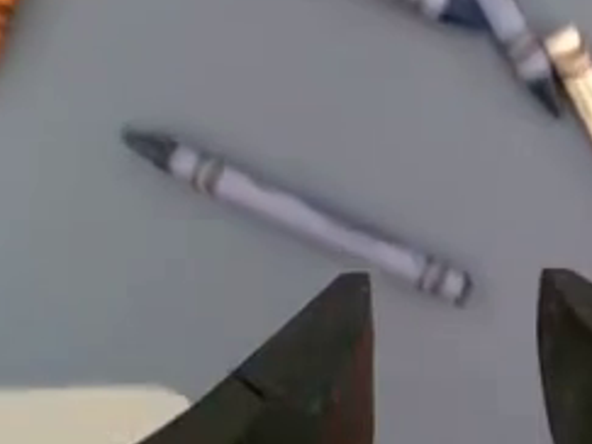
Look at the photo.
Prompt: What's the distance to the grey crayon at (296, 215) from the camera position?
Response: ~19.4 centimeters

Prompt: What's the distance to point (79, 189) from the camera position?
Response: ~20.0 centimeters

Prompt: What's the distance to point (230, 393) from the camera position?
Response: ~7.3 centimeters

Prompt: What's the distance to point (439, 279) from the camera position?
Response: ~19.6 centimeters

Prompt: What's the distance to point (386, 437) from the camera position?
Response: ~21.2 centimeters

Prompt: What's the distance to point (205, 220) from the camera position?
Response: ~20.0 centimeters

